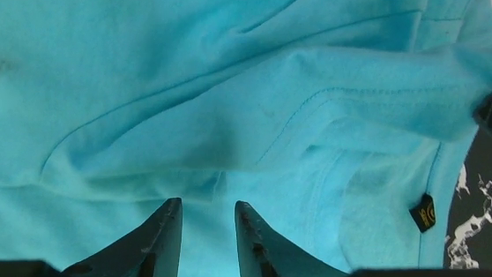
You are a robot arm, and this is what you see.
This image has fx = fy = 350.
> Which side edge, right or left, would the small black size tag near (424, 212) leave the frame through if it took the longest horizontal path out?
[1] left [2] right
1
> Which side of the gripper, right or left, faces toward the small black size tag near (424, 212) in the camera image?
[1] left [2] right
2
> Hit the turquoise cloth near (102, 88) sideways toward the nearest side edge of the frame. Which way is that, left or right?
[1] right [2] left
2
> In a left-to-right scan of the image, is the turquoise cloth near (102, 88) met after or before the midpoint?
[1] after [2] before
2
